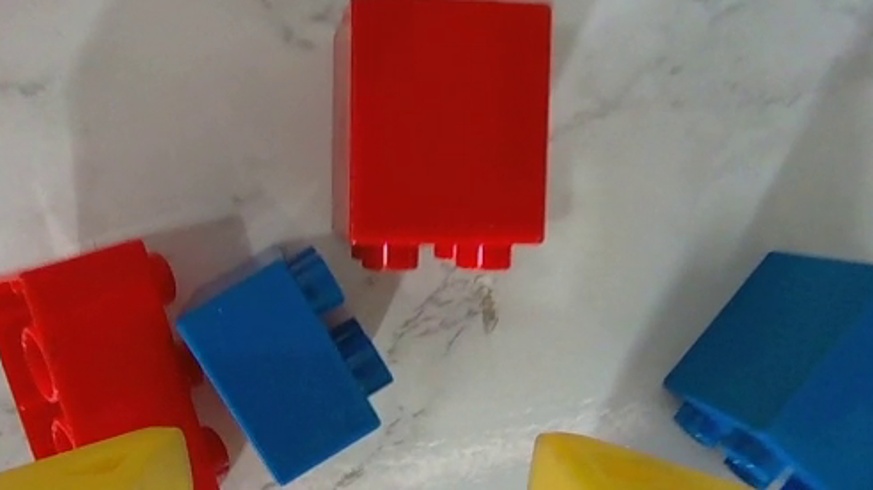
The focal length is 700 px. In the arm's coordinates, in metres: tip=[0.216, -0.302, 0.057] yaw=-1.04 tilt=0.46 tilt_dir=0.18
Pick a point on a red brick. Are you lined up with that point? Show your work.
Red brick: at (100, 377)
Where the gripper would land: (346, 430)
Offset right in the picture ≈ -0.037 m
Offset up in the picture ≈ 0.010 m
Picture right, in the arm's axes = (cos(yaw), sin(yaw)) = (cos(-1.04), sin(-1.04)) = (0.506, -0.862)
Picture up, in the arm's axes = (-sin(yaw), cos(yaw)) = (0.862, 0.506)
Move = offset right × picture right + offset up × picture up = -0.037 × (0.506, -0.862) + 0.010 × (0.862, 0.506) = (-0.010, 0.037) m
Target = tip + move = (0.216, -0.302) + (-0.010, 0.037) = (0.206, -0.265) m
Length of the move = √((-0.010)² + 0.037²) = 0.038 m
Lined up (within 0.02 m)? 0.038 ≥ 0.02, so no
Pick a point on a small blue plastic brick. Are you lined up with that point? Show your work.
Small blue plastic brick: at (281, 377)
Where the gripper would land: (346, 430)
Offset right in the picture ≈ -0.010 m
Offset up in the picture ≈ 0.009 m
Picture right, in the arm's axes = (cos(yaw), sin(yaw)) = (cos(-1.04), sin(-1.04)) = (0.506, -0.862)
Picture up, in the arm's axes = (-sin(yaw), cos(yaw)) = (0.862, 0.506)
Move = offset right × picture right + offset up × picture up = -0.010 × (0.506, -0.862) + 0.009 × (0.862, 0.506) = (0.003, 0.013) m
Target = tip + move = (0.216, -0.302) + (0.003, 0.013) = (0.219, -0.289) m
Length of the move = √(0.003² + 0.013²) = 0.013 m
Lined up (within 0.02 m)? 0.013 < 0.02, so yes
